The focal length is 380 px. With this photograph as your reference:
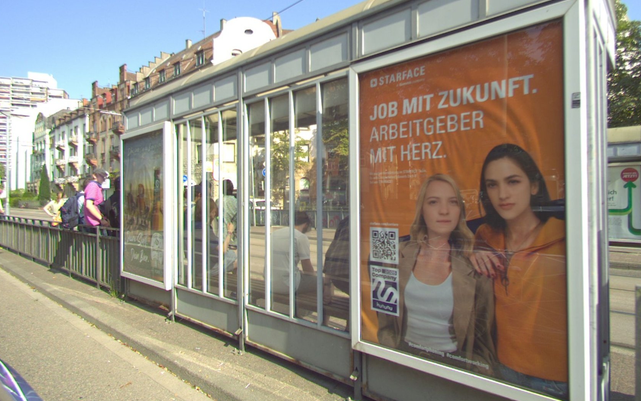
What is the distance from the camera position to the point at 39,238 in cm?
816

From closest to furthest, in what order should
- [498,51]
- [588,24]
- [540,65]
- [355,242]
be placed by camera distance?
[588,24], [540,65], [498,51], [355,242]

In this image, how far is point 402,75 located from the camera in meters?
2.31

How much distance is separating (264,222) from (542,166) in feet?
6.77

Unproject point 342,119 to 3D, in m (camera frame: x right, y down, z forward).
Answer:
(0.15, -0.55, 2.64)

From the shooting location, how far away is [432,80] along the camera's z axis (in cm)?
217

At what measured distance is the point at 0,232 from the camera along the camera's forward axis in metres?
11.0

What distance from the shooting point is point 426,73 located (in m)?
2.22

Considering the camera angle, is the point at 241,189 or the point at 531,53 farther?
the point at 241,189

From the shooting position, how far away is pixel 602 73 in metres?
1.63

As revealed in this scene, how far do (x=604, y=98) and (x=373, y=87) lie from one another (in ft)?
4.00

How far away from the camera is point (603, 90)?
166 centimetres

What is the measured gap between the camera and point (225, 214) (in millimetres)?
3663

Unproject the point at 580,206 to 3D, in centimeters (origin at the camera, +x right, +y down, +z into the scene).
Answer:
(116, 3, 172)

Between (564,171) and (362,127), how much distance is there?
1155 mm

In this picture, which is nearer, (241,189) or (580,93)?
(580,93)

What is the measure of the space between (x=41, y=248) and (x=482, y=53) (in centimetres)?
913

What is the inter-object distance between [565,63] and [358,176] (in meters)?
1.27

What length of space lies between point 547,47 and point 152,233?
4.17 meters

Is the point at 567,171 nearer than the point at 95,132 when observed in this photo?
Yes

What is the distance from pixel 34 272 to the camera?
756 cm

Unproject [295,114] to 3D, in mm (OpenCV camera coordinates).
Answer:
(-196, -654, 2964)

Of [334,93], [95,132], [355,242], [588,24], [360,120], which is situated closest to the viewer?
[588,24]
